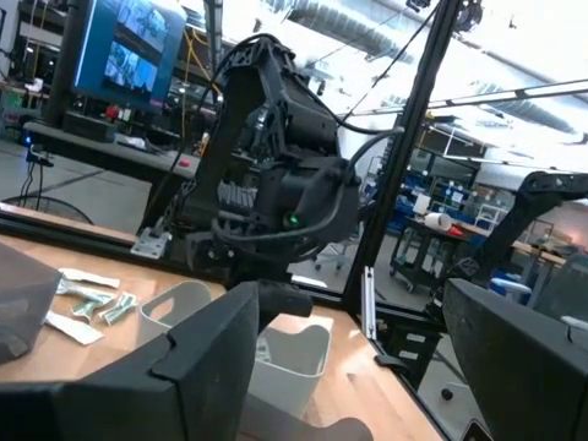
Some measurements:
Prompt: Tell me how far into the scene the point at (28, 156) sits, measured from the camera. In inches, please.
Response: 45.8in

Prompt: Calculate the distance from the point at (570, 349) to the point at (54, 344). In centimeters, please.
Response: 49.2cm

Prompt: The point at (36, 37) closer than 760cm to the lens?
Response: yep

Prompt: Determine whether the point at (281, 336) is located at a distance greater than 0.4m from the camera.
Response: yep

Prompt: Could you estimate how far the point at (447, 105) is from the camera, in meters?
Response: 4.792m

